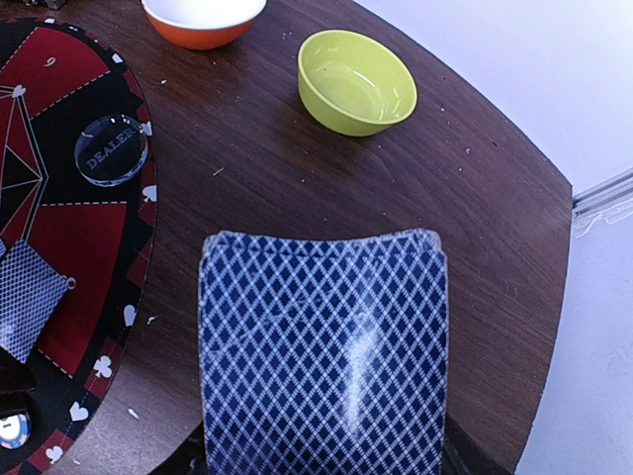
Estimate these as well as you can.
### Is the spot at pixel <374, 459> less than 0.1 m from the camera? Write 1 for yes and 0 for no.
1

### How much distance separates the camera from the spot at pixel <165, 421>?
0.189 m

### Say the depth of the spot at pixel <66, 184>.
0.207 m

